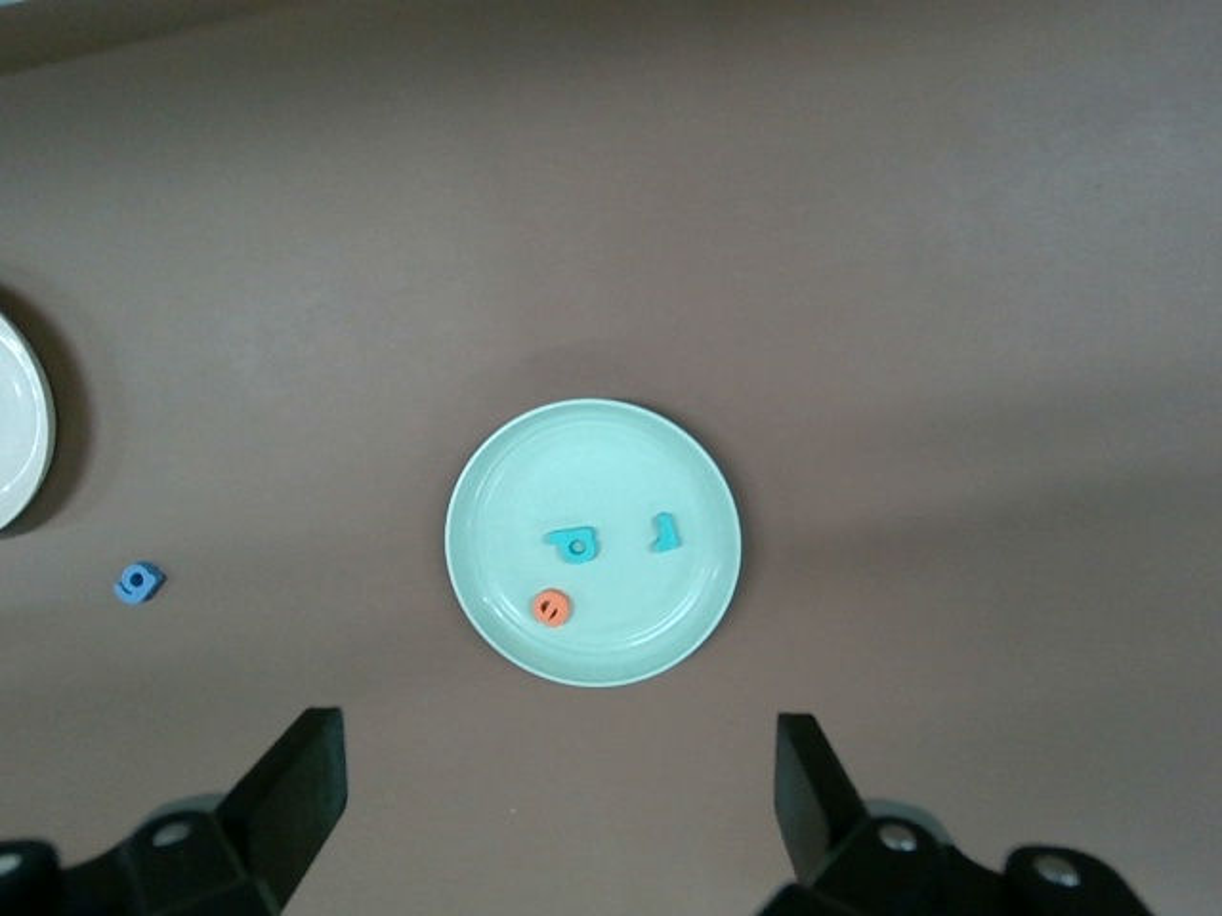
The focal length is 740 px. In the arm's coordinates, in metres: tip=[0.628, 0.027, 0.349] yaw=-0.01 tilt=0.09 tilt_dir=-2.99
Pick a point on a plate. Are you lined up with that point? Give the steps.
Plate: pixel (592, 510)
Spot straight below the gripper: (641, 482)
Offset right in the picture ≈ -0.034 m
Offset up in the picture ≈ -0.019 m
Picture right, in the arm's axes = (cos(yaw), sin(yaw)) = (cos(-0.01), sin(-0.01)) = (1.000, -0.010)
Picture up, in the arm's axes = (-sin(yaw), cos(yaw)) = (0.010, 1.000)
Move = offset right × picture right + offset up × picture up = -0.034 × (1.000, -0.010) + (-0.019) × (0.010, 1.000) = (-0.034, -0.019) m
New position = tip + move = (0.628, 0.027) + (-0.034, -0.019) = (0.594, 0.008) m
Distance to move = √((-0.034)² + (-0.019)²) = 0.039 m
Lined up (within 0.02 m)? 0.039 ≥ 0.02, so no
